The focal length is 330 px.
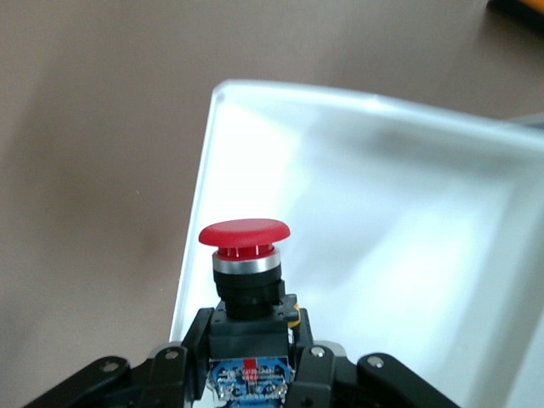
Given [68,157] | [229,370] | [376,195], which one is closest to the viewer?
[229,370]

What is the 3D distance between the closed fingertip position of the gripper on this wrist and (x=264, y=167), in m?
0.156

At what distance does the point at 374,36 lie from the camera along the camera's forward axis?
0.319 metres

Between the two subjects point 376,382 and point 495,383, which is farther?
point 495,383

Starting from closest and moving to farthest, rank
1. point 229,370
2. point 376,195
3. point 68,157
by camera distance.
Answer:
point 229,370 < point 376,195 < point 68,157

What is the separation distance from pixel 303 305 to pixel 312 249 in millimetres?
60

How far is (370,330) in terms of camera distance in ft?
1.077

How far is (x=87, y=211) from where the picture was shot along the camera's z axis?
1.207 feet

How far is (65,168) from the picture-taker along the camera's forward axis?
36.0 centimetres

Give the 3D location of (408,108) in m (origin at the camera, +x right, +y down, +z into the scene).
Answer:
(0.133, -0.096, 0.323)

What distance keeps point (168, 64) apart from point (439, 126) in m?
0.275

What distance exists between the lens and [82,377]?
0.336ft

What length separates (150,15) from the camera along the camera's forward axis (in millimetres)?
327

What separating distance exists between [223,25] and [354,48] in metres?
0.132

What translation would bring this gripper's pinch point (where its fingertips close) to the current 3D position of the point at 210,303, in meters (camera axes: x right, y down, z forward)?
(-0.035, 0.011, 0.073)

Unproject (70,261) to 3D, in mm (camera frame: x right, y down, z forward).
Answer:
(-237, 65, 380)

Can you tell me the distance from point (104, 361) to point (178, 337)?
0.128 metres

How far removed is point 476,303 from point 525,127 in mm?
174

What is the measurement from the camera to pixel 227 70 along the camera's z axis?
0.333m

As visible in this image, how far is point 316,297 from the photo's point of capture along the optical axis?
12.93 inches

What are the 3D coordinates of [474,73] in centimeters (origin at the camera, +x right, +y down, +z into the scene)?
(19.6, -12.9, 31.9)

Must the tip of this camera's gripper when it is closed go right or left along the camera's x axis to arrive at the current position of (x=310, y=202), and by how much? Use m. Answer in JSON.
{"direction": "right", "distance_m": 0.045}

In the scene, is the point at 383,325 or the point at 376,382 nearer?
the point at 376,382

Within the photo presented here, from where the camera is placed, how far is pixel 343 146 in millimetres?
300

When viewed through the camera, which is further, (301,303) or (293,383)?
(301,303)

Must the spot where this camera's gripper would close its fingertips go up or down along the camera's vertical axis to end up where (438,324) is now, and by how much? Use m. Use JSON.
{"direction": "down", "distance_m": 0.058}

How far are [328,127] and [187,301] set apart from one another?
0.187 meters
